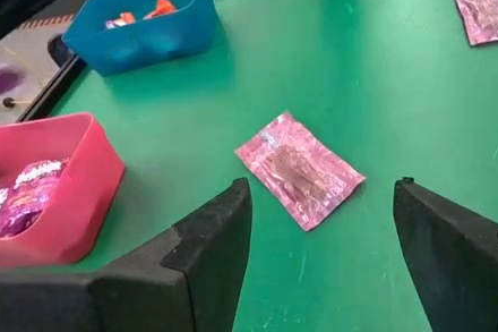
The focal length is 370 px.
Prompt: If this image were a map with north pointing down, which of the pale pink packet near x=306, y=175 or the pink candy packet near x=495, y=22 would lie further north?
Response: The pale pink packet.

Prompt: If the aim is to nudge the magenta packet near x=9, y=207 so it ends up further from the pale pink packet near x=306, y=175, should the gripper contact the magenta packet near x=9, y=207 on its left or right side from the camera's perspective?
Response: Right.

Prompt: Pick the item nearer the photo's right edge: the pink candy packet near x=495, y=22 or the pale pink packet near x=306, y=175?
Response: The pink candy packet.

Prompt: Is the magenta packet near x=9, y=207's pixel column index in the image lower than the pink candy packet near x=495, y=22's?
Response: Yes.

